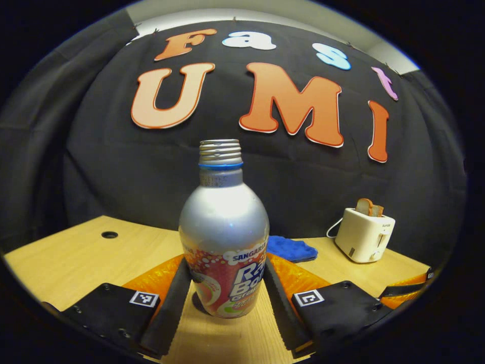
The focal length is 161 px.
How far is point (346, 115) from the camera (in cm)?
39.5
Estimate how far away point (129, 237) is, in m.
0.396
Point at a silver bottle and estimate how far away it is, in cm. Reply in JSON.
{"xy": [223, 227], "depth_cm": 8.4}
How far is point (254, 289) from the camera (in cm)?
10.9
